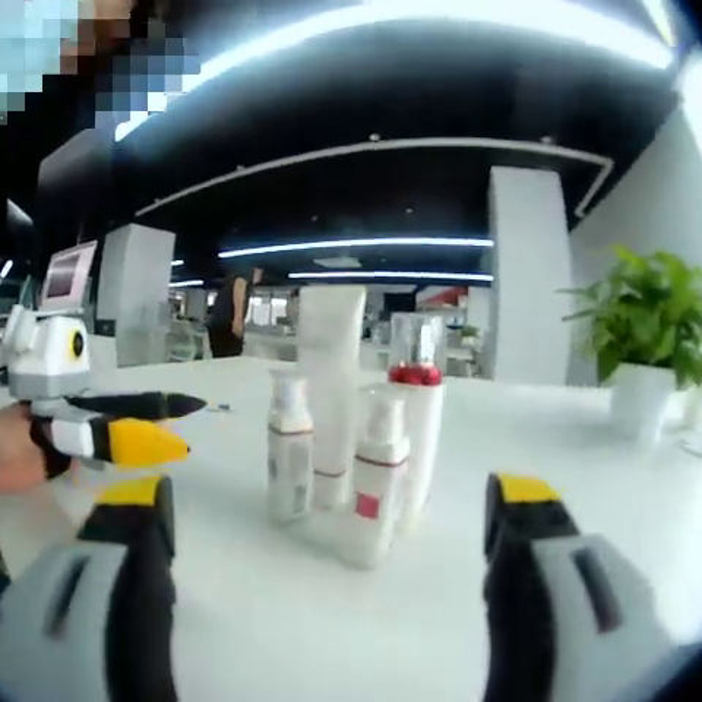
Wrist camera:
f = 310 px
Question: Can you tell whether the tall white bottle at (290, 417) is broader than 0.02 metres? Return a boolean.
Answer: true

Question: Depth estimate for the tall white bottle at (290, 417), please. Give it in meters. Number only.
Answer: 0.201

